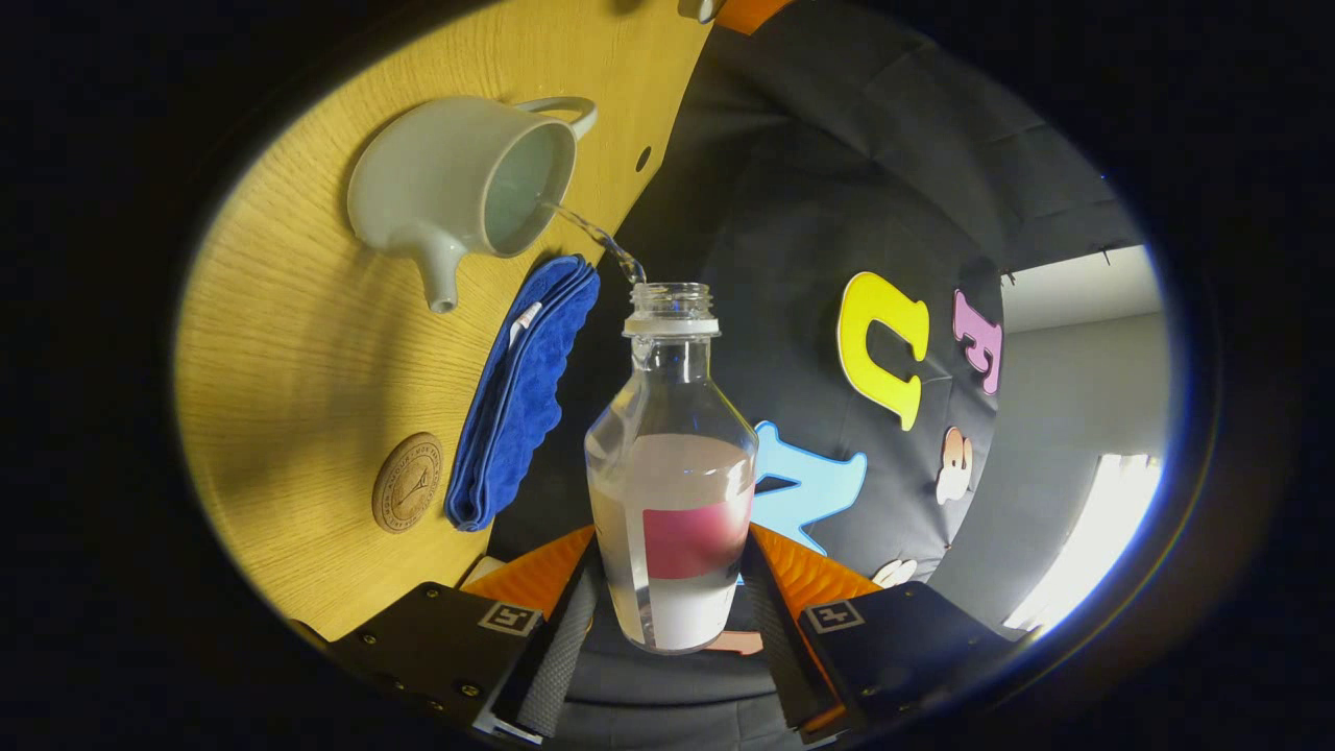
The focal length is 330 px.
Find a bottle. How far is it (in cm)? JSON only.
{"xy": [670, 441], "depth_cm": 8.3}
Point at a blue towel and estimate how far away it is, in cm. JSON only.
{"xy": [498, 462], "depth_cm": 25.2}
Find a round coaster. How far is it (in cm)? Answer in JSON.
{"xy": [414, 465], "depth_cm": 16.6}
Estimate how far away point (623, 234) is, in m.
0.456
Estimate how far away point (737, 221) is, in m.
0.477
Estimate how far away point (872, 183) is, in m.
0.537
